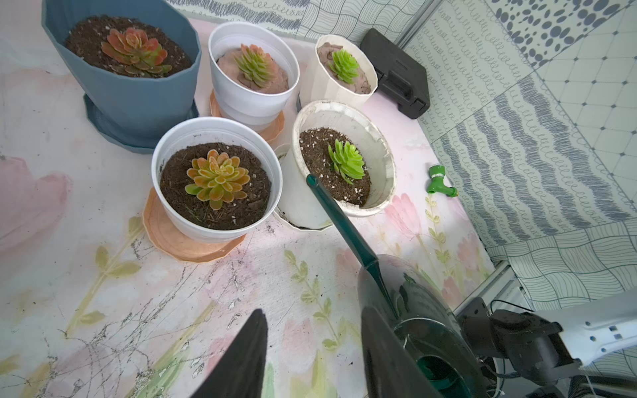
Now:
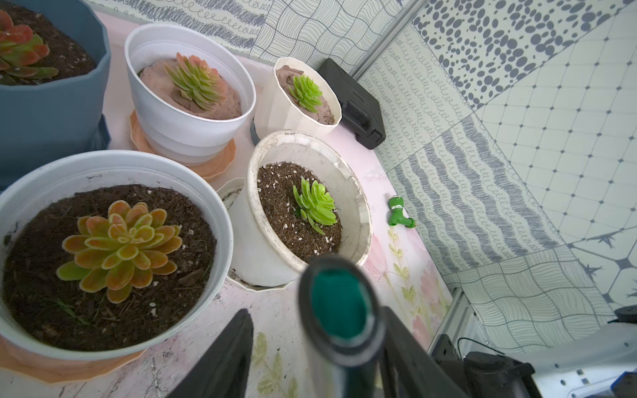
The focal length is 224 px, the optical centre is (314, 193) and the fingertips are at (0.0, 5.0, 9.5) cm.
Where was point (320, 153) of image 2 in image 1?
[353, 118]
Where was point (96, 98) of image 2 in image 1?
[193, 84]
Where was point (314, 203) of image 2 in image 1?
[345, 159]
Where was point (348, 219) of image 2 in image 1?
[377, 176]
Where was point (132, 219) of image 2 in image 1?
[220, 161]
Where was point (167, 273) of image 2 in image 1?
[241, 198]
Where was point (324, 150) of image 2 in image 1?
[356, 116]
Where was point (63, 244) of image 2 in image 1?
[187, 173]
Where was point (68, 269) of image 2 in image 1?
[190, 188]
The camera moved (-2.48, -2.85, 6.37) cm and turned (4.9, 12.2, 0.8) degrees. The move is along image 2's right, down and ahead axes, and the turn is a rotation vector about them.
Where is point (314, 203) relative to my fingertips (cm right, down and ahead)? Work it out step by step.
Same point in image 1: (345, 159)
Lens distortion: small, but non-square pixels can throw off triangulation
Depth by eye ≈ 26.0 cm
Right of the camera ≈ 0.0 cm
Down from the camera ≈ 1.0 cm
Offset = (right, down, depth) - fingertips = (0.0, 1.0, 26.0) - (0.0, 5.0, 9.5) = (0.0, -4.0, 16.5) cm
Between the fingers? no
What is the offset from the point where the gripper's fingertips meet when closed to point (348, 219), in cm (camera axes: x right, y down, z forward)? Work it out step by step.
Same point in image 1: (377, 176)
Lens distortion: small, but non-square pixels can throw off triangulation
Depth by eye ≈ 30.4 cm
Right of the camera ≈ 4.7 cm
Down from the camera ≈ 3.3 cm
Offset = (right, down, depth) - fingertips = (4.7, 3.3, 30.4) - (0.0, 5.0, 9.5) = (4.7, -1.7, 20.9) cm
Between the fingers? no
